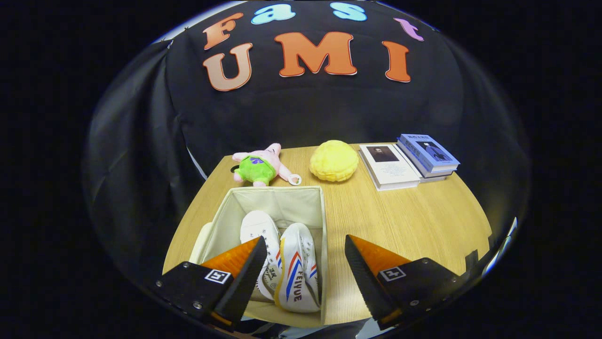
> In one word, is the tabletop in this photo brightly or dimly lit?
Brightly
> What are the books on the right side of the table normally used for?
Reading
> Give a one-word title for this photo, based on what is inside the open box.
Shoes
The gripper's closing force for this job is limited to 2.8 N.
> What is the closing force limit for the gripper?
The closing force limit is 2.8 N.
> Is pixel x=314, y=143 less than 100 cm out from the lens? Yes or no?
Yes.
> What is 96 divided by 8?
It is 12
